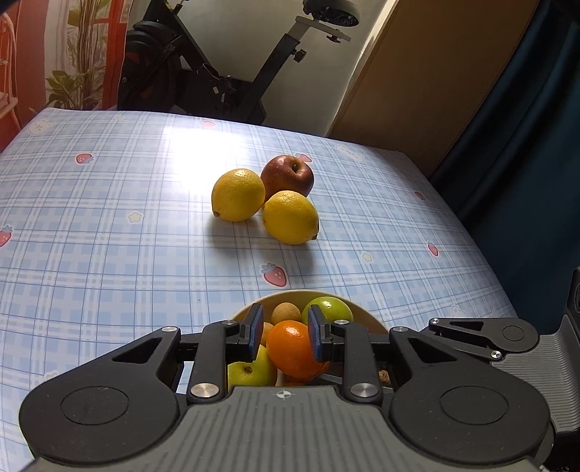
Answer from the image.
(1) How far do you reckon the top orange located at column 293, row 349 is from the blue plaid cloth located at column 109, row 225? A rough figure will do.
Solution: ~228 mm
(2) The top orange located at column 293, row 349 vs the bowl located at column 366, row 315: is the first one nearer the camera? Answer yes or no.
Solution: yes
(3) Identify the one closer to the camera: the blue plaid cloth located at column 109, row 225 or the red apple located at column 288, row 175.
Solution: The blue plaid cloth is closest.
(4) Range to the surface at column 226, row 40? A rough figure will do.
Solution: That's 990 mm.
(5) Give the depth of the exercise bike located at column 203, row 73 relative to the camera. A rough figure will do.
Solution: I'd estimate 706 mm.
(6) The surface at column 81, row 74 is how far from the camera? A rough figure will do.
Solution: 583 mm, roughly.
